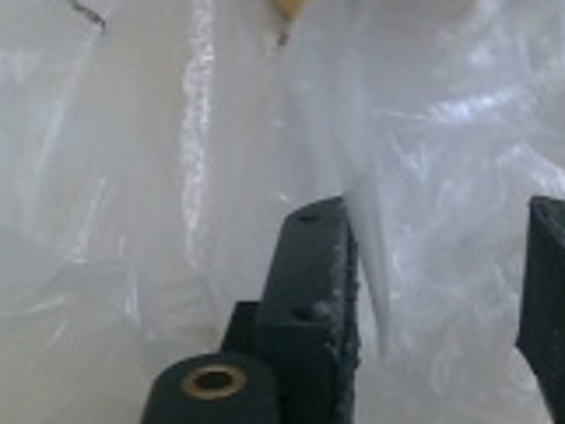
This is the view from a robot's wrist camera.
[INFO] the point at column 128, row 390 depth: 0.149 m
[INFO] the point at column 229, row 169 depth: 0.164 m
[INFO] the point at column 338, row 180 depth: 0.120 m
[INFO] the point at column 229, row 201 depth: 0.162 m
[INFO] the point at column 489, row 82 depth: 0.131 m
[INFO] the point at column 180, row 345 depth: 0.154 m
